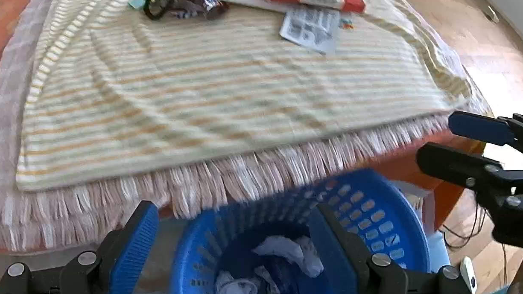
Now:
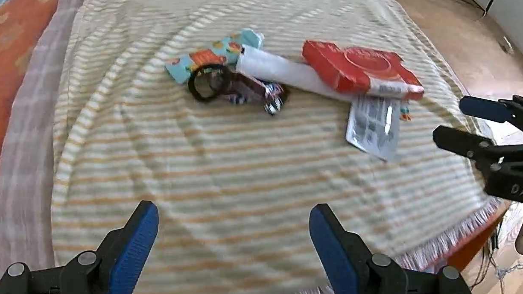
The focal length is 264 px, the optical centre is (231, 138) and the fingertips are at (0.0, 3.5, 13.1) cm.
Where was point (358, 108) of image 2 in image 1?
[294, 15]
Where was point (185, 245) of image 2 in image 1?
[128, 116]
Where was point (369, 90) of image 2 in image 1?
out of view
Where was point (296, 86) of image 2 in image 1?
[236, 2]
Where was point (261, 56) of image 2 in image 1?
out of view
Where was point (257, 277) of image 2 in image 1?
[190, 137]
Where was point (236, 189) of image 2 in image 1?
[176, 71]
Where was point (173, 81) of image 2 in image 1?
[132, 9]
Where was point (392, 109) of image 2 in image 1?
[331, 17]
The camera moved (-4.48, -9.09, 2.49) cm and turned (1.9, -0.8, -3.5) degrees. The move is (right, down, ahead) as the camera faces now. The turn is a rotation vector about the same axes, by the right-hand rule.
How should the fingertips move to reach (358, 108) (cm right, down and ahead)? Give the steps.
In image 1: (294, 15)
Lens distortion: too large to triangulate
Estimated depth ≈ 23.6 cm
Right of the camera ≈ 12.5 cm
Down from the camera ≈ -2.9 cm
Offset = (right, down, depth) - fingertips = (12.5, -2.9, 23.6) - (0.0, 3.5, 13.1) = (12.5, -6.4, 10.5) cm
Between the fingers? no
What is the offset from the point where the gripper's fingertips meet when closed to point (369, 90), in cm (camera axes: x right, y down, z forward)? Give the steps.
In image 1: out of view, so can't triangulate
Estimated depth ≈ 22.0 cm
Right of the camera ≈ 12.9 cm
Down from the camera ≈ -4.5 cm
Offset = (right, down, depth) - fingertips = (12.9, -4.5, 22.0) - (0.0, 3.5, 13.1) = (12.9, -8.0, 8.9) cm
Between the fingers? no
